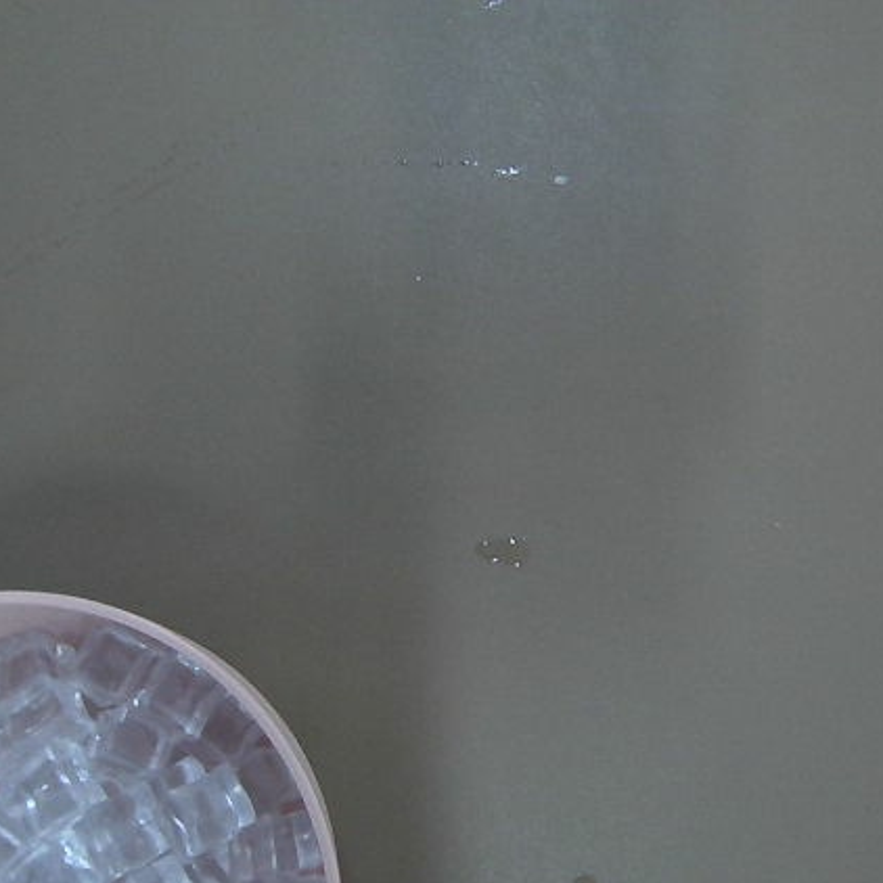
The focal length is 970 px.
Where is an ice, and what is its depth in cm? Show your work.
Pixel: (212, 804)
Endpoints: (176, 827), (245, 793)
Size in the image = √((245 - 176)² + (827 - 793)²) = 77 px
Real size ≈ 2.5 cm
Distance from the camera = focal length · real size / size in the image = 970 · 2.5 / 77 = 31.5 cm
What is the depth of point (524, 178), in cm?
39.5
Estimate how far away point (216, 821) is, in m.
0.323
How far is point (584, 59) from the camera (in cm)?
39.8
